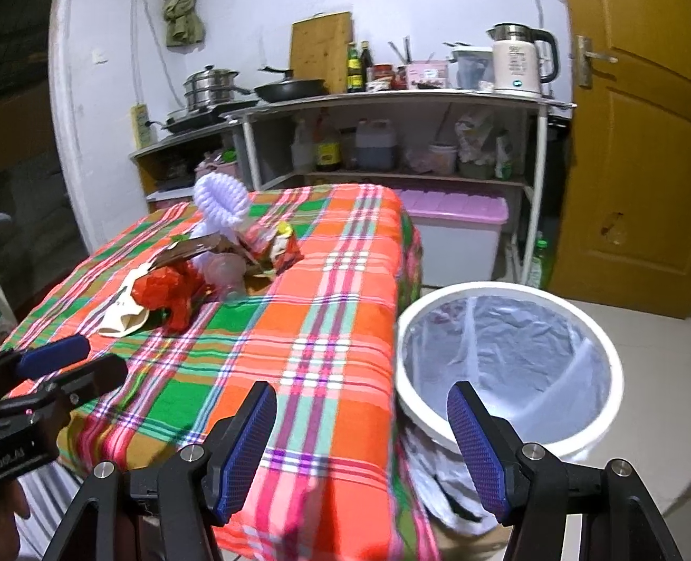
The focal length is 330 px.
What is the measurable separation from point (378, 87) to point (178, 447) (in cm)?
128.0

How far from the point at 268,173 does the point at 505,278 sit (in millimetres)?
1068

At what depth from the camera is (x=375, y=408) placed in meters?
0.198

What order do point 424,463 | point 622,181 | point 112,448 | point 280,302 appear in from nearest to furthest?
point 112,448
point 424,463
point 280,302
point 622,181

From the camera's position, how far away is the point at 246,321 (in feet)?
0.931

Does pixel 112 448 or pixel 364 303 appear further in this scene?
pixel 364 303

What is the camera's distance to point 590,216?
877mm

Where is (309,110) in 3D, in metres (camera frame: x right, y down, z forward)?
(-0.161, -0.735, 1.265)

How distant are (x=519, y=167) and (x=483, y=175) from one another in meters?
0.179

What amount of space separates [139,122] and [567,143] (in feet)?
5.965

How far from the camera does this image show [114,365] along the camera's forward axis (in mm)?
132

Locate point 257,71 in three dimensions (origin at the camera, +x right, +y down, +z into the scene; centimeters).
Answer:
(-46.2, -108.6, 138.1)

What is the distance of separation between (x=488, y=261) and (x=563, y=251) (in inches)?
11.62

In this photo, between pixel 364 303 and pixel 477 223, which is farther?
pixel 477 223

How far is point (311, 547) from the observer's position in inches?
4.92

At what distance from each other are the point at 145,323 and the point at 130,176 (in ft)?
4.768

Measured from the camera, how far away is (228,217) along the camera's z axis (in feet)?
1.027

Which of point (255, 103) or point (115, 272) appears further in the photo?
point (255, 103)

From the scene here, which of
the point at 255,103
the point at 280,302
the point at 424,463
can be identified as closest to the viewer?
the point at 424,463

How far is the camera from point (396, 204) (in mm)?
548

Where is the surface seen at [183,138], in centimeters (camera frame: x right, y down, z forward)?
(-68.4, -61.0, 115.6)

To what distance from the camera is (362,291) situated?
1.004 feet

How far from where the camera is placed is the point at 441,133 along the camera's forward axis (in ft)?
4.166
